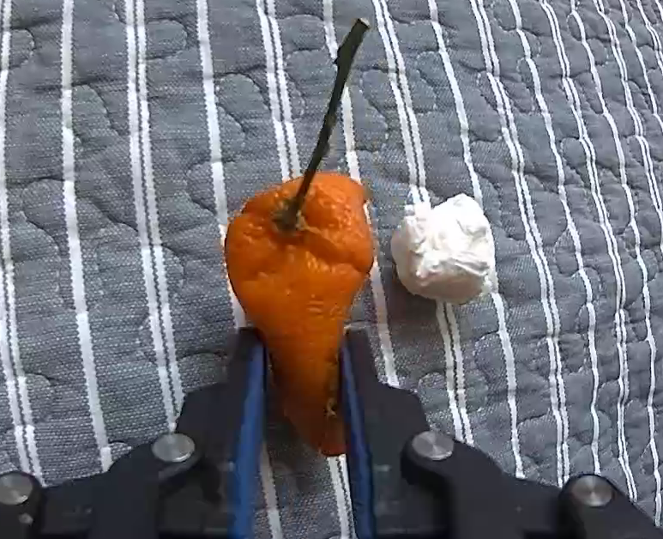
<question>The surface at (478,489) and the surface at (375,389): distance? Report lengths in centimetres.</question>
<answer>3.2 cm or so.</answer>
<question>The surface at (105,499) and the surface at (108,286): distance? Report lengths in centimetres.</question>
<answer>8.1 cm or so.</answer>
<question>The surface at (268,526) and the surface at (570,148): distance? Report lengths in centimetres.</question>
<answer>17.5 cm or so.</answer>
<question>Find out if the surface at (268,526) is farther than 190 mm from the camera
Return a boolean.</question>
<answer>False</answer>
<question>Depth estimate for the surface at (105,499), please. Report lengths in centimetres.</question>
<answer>6.3 cm from the camera.</answer>
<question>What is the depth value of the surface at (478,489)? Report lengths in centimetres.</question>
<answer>The surface at (478,489) sits about 6.8 cm away.</answer>
